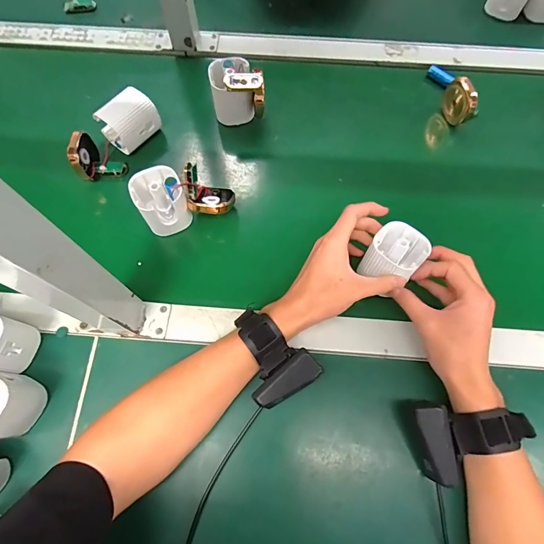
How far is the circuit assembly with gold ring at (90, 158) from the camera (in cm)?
45.6
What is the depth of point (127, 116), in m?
0.450
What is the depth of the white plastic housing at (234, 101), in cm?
48.5
